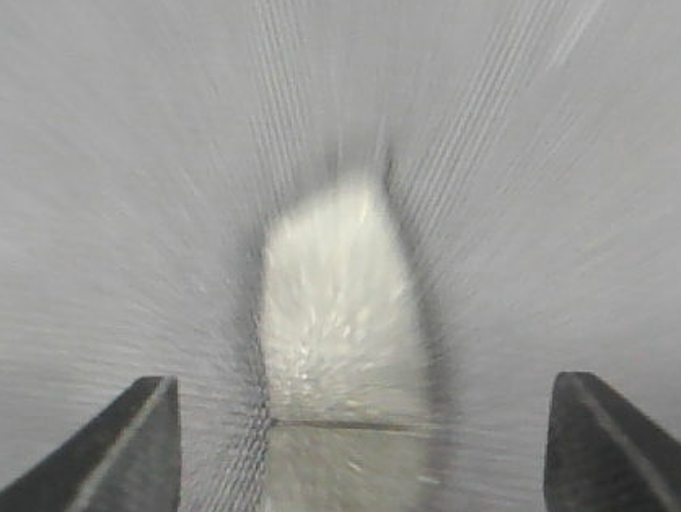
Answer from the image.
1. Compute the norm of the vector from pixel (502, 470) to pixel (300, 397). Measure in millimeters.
49 mm
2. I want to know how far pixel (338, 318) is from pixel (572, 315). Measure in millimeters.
52 mm
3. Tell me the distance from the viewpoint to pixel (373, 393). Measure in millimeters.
185 mm
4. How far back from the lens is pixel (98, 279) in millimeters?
192 mm
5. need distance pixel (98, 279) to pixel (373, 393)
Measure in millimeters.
70 mm
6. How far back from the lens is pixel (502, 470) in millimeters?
184 mm
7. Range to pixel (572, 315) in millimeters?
179 mm
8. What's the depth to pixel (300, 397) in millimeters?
188 mm
